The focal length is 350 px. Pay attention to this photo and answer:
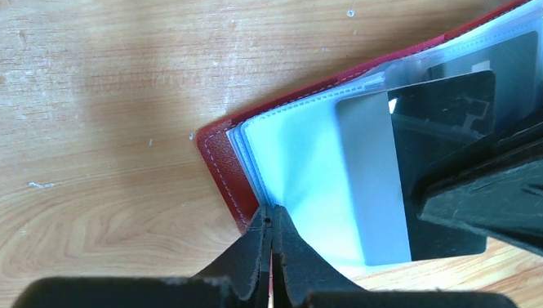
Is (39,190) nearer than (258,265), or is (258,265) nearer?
(258,265)

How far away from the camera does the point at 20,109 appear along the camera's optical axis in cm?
10.8

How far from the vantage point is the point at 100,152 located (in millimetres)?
120

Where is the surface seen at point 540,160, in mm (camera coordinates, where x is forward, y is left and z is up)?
(114, -89, -2)

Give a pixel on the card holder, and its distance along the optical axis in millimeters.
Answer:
(216, 162), 135 millimeters

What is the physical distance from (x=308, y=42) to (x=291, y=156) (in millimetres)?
43

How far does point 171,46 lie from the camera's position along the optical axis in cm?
11.7

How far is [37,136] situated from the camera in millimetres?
112

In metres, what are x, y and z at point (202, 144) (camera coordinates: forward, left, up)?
(0.131, 0.026, 0.003)

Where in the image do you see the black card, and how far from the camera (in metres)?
(444, 119), 0.133 metres

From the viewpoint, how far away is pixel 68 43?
10.7 cm

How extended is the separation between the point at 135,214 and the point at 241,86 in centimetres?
6.2

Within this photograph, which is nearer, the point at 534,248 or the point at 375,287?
the point at 534,248

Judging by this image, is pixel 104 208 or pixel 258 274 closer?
pixel 258 274

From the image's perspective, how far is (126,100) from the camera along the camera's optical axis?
0.118 meters

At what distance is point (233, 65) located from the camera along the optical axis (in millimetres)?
127

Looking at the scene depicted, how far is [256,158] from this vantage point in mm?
136

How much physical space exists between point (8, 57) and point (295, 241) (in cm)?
9.8

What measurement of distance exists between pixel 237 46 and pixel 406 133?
71 mm
